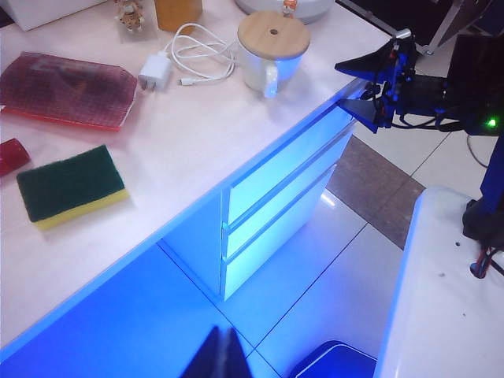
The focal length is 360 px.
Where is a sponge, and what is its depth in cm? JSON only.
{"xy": [71, 186], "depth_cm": 40.8}
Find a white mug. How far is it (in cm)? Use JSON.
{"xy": [270, 49], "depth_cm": 49.3}
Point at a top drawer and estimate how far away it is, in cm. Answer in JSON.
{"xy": [287, 169], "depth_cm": 66.5}
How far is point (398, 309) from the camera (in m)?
0.42
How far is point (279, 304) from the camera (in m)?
1.19
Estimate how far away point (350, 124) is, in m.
0.76
